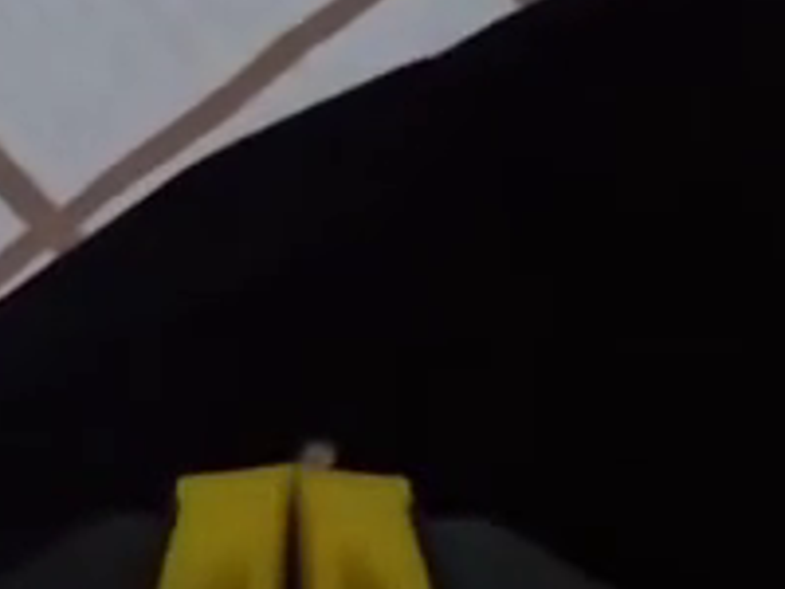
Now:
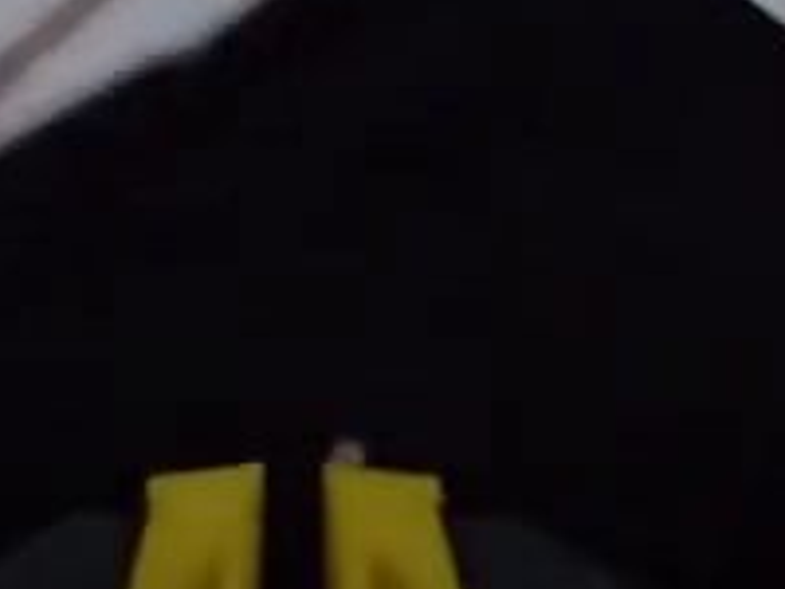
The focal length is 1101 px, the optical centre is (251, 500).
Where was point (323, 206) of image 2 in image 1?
[544, 211]
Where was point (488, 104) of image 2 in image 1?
[713, 133]
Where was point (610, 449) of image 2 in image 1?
[756, 469]
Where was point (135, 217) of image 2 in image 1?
[377, 201]
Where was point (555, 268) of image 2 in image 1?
[743, 297]
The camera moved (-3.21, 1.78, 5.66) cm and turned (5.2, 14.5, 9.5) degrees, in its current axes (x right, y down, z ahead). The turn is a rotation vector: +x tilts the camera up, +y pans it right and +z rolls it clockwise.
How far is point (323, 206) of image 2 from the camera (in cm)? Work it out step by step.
In image 1: (544, 211)
Lens distortion: too large to triangulate
Depth ~ 34.0 cm
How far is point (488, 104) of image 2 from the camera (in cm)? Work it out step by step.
In image 1: (713, 133)
Lens distortion: too large to triangulate
Depth ~ 36.1 cm
